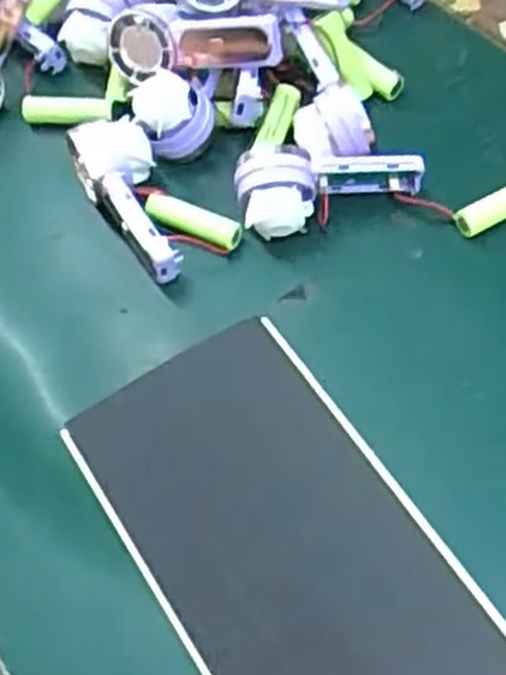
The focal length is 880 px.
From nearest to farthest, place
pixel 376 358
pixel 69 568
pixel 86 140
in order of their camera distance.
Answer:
pixel 69 568
pixel 376 358
pixel 86 140

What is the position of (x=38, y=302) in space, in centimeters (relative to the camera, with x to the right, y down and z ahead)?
(-10.7, -1.8, 44.8)

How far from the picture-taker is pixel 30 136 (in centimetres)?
51.2

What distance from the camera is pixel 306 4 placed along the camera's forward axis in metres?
0.465

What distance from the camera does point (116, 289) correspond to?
0.443m

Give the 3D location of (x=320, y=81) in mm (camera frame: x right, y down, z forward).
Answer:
(36, -135, 465)

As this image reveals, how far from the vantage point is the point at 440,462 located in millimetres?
384

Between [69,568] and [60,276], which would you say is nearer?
[69,568]

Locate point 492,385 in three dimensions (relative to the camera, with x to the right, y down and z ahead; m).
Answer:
(0.110, 0.022, 0.400)

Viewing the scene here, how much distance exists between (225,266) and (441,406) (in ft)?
0.431

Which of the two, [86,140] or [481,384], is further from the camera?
[86,140]

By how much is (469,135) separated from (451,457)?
0.608ft

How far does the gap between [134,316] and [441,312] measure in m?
0.151

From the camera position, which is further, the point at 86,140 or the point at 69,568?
the point at 86,140

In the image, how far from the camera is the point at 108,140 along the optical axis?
46.2cm

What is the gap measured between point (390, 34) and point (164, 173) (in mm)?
161

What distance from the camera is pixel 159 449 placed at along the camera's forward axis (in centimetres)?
39.0

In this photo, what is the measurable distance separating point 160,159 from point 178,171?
13 millimetres

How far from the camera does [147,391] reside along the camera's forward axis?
40.3 centimetres

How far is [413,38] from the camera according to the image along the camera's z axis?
51.8 centimetres

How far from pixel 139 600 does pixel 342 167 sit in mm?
224

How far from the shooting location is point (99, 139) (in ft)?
1.524

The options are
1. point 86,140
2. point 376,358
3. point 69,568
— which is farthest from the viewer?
point 86,140
